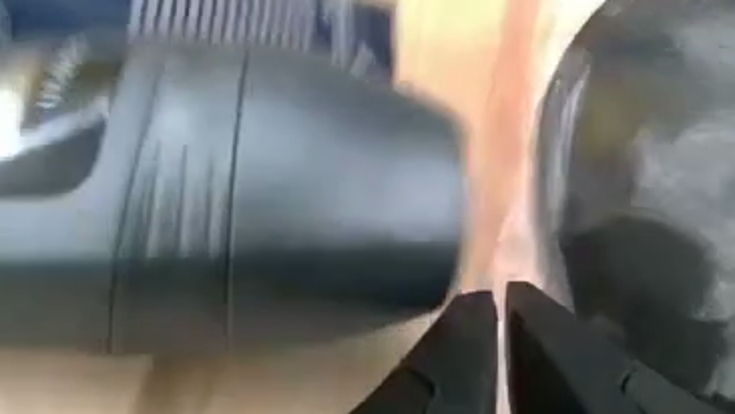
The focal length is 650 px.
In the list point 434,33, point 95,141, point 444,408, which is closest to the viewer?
point 444,408

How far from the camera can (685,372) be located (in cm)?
10.4

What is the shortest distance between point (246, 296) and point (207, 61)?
3.2 cm

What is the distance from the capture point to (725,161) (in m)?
0.103

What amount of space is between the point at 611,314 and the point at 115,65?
0.087 meters

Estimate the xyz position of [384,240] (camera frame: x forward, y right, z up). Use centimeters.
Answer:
(9.1, 0.3, -0.5)

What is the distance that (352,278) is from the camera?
3.59 inches

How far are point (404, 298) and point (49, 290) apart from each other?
46 mm

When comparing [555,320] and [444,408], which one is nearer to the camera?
[444,408]

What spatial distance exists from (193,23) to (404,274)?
0.056m

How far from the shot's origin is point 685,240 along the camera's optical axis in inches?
4.10

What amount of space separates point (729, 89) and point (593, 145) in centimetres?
2.5

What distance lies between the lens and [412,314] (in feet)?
0.328

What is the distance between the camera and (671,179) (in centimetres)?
10.6

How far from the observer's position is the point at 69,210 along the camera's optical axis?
0.084 meters

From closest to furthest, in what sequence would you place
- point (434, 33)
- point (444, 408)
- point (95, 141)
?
point (444, 408) < point (95, 141) < point (434, 33)

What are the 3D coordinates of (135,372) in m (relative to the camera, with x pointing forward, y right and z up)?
(0.105, -0.035, -0.026)

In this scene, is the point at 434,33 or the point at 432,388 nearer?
the point at 432,388

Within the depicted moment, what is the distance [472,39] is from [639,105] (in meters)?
0.052

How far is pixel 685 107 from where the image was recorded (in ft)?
0.349

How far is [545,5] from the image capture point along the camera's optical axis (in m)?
0.163

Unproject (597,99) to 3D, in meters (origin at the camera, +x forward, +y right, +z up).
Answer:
(0.112, 0.041, 0.019)

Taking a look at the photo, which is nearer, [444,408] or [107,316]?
[444,408]
